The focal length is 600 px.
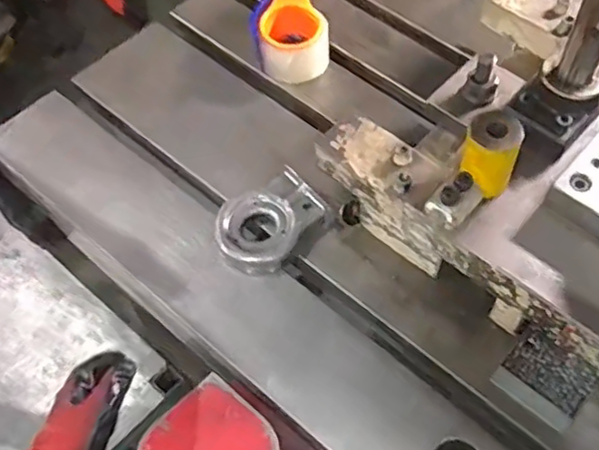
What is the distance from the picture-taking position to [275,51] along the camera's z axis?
846mm

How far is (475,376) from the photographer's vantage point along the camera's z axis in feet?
1.842

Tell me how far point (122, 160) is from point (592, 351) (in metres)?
0.626

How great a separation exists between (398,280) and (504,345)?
0.142 m

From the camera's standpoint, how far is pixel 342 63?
2.789 ft

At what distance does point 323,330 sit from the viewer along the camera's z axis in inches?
24.94

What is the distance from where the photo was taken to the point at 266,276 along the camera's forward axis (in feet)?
2.247

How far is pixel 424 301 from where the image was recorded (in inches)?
25.15

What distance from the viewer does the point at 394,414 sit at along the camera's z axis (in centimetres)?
57.9

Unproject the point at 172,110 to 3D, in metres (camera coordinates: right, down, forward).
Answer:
(-0.163, -0.148, 0.850)

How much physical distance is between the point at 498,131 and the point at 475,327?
201 millimetres

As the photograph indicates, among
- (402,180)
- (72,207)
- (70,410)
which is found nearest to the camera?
(70,410)

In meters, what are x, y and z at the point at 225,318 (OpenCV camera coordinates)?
(-0.077, 0.105, 0.657)

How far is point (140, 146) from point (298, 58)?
243 mm

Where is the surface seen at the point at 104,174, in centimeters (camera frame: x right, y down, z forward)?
(-24.8, -6.0, 82.8)

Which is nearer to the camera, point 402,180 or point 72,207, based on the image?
point 402,180

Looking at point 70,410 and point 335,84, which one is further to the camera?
point 335,84

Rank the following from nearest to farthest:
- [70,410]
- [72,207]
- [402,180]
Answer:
[70,410]
[402,180]
[72,207]

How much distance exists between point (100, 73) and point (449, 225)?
55.7 cm

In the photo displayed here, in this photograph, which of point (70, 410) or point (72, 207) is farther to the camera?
point (72, 207)

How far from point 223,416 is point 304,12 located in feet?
1.772

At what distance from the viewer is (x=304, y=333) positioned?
636 millimetres

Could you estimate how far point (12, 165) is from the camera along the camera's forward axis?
814 millimetres
